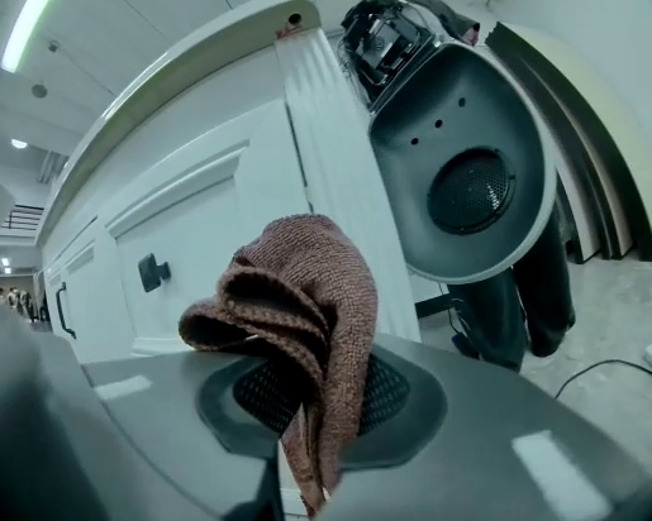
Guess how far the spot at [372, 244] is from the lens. 12 cm
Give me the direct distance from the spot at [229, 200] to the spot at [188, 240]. 6 cm
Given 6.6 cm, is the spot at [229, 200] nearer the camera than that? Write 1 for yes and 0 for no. 0
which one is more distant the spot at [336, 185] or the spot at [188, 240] The spot at [188, 240]
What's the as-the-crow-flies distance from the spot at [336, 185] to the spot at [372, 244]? 5 cm
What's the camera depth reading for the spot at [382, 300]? 13 cm
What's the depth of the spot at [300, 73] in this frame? 12 cm
